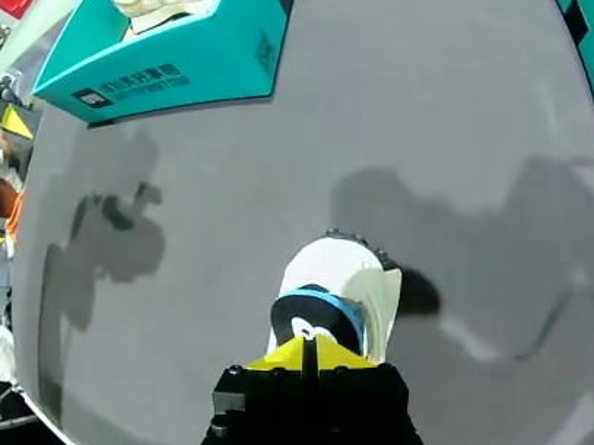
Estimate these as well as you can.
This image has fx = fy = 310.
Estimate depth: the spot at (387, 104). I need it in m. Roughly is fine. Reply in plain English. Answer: Estimated at 0.29 metres.
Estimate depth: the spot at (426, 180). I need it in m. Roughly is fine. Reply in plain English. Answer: Estimated at 0.27 metres.
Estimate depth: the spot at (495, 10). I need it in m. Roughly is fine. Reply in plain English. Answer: Estimated at 0.27 metres.
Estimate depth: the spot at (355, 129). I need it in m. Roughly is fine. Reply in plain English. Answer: Estimated at 0.30 metres.
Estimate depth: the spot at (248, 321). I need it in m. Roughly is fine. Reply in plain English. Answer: Estimated at 0.30 metres.
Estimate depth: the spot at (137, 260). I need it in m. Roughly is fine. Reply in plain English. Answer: Estimated at 0.36 metres.
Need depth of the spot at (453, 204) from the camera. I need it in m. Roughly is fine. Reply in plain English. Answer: 0.26 metres from the camera.
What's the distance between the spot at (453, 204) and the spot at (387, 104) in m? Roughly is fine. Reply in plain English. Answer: Close to 0.12 metres.
